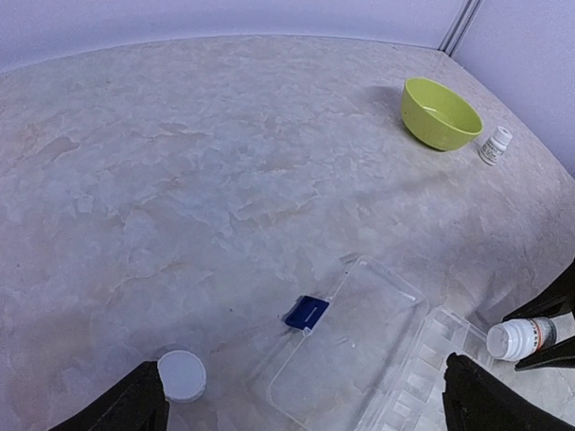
To approach the loose white cap at [182, 374] from its side facing toward the gripper, should you come in from the right or left, in the camera's view? Format: JSON
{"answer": "right"}
If the photo were rotated 180 degrees, would the small uncapped white bottle at [521, 338] be to the left or right of the loose white cap at [182, 374]? Format: JSON
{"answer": "left"}
From the camera's point of view, which way should the gripper move to reach the small uncapped white bottle at [521, 338], left or right? Format: JSON
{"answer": "right"}
